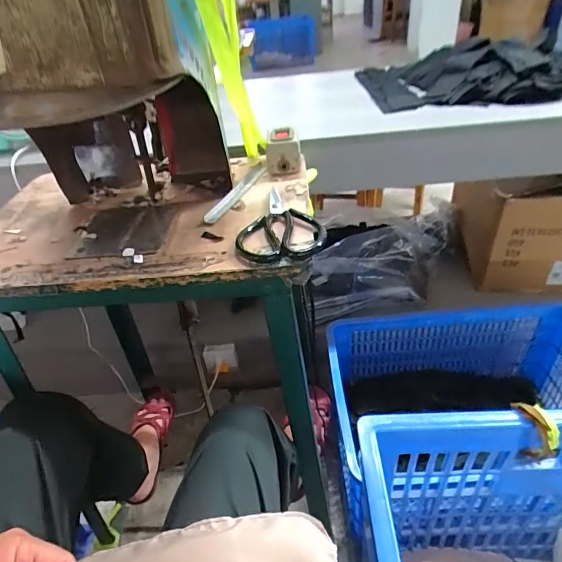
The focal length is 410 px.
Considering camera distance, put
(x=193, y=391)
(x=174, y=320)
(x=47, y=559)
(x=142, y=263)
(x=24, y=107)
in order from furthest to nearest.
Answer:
(x=193, y=391)
(x=174, y=320)
(x=142, y=263)
(x=24, y=107)
(x=47, y=559)

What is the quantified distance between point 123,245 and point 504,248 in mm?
981

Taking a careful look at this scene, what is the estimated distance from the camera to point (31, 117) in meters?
0.361

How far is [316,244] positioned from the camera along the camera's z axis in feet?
1.527

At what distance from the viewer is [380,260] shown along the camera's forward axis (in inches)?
42.70

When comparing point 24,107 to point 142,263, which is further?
point 142,263

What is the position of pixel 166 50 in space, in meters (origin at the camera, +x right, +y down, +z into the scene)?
(-0.115, -0.231, 0.408)

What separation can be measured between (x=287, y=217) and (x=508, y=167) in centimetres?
61.1

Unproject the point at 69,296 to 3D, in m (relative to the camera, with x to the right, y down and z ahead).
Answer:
(-0.250, 0.018, 0.481)

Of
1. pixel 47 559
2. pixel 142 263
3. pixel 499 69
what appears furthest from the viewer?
pixel 499 69

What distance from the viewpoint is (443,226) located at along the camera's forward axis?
1356 millimetres

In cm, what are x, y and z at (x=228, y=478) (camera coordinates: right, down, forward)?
(-5.8, 21.6, 44.7)

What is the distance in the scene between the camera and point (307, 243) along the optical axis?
478 millimetres

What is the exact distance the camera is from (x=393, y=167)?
0.858 m

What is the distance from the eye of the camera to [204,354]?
110.9 cm

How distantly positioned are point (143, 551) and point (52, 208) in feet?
1.609

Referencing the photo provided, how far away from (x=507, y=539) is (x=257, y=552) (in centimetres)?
66.2

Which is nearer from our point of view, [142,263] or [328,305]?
[142,263]

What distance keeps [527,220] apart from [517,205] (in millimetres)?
57

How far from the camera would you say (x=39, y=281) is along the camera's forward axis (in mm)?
479

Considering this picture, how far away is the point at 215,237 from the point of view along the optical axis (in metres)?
0.509

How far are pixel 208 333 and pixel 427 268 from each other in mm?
643
